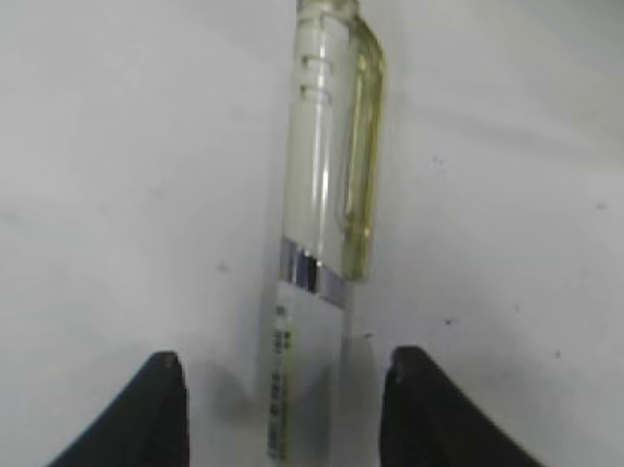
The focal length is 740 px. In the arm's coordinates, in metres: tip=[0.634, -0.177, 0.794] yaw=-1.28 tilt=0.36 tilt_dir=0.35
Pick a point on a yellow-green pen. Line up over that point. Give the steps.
Yellow-green pen: at (315, 275)
Spot straight below the gripper: (279, 368)
Error right in the image ≈ 0.007 m
Error up in the image ≈ 0.016 m
Image right, in the arm's axes = (cos(yaw), sin(yaw)) = (cos(-1.28), sin(-1.28)) = (0.287, -0.958)
Image up, in the arm's axes = (-sin(yaw), cos(yaw)) = (0.958, 0.287)
Move = error right × image right + error up × image up = 0.007 × (0.287, -0.958) + 0.016 × (0.958, 0.287) = (0.017, -0.002) m
Target = tip + move = (0.634, -0.177) + (0.017, -0.002) = (0.651, -0.179) m
Length of the move = √(0.017² + (-0.002)²) = 0.017 m
Lined up to begin with (within 0.02 m)? 0.017 < 0.02, so yes
